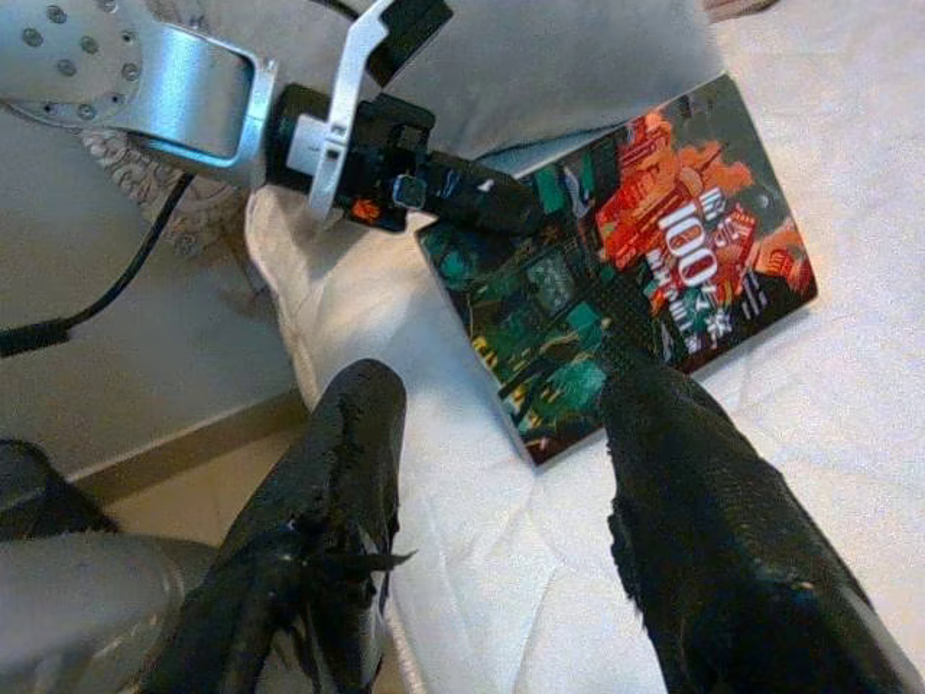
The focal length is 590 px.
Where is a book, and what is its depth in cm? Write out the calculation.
Position in the image: (667, 252)
Edge pixels: (475, 349), (781, 192)
Apparent size = √((781 - 475)² + (349 - 192)²) = 344 px
Actual size ≈ 19.4 cm
Distance = focal length × actual size / apparent size = 590 × 19.4 / 344 = 33.3 cm
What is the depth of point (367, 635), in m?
0.07
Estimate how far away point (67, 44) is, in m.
0.22
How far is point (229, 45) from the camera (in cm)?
25.0
